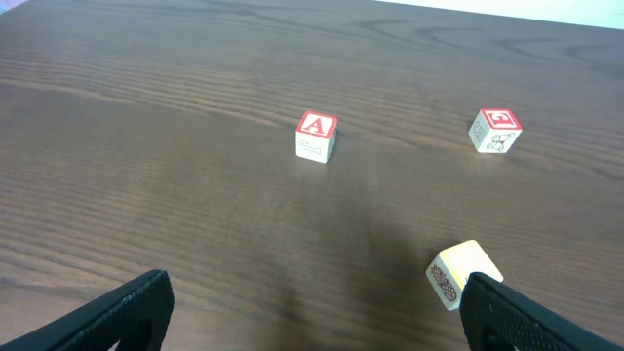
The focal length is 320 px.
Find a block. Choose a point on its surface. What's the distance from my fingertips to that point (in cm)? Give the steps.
Where the fingertips would meet: at (310, 288), depth ≈ 9.5 cm
Block: at (462, 259), depth ≈ 19.9 cm
Ahead = object depth - fingertip depth = 19.9 - 9.5 = 10.4 cm
Right of the fingertips ≈ 9.5 cm
Down from the fingertips ≈ 1.9 cm
Distance = √(ahead² + right² + down²) = √(10.4² + 9.5² + 1.9²) = 14.2 cm
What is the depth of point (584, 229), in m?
0.26
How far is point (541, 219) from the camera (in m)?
0.26
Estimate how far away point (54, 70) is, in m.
0.36
